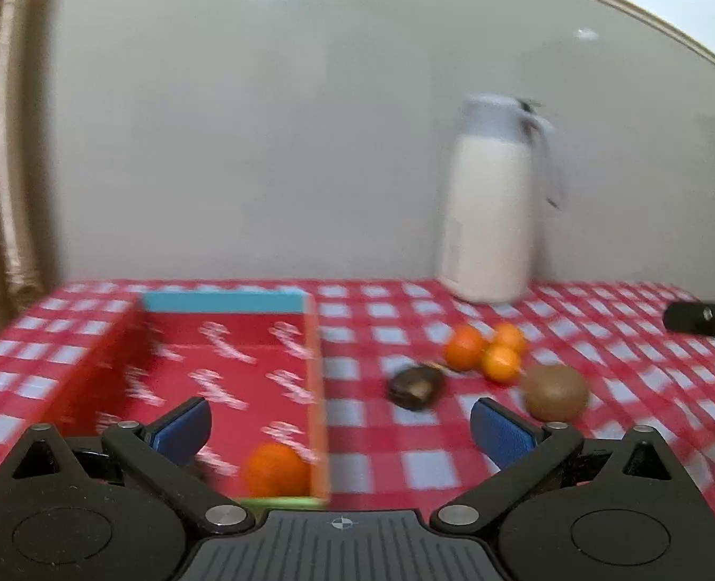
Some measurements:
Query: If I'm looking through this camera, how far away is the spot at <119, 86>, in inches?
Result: ~19 in
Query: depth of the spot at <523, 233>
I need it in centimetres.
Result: ~47 cm
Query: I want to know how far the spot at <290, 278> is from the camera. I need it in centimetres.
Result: ~61 cm
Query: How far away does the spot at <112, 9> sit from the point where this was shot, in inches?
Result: ~17 in
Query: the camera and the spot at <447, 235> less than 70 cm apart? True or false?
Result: true
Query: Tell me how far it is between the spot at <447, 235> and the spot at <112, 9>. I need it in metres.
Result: ~0.64 m
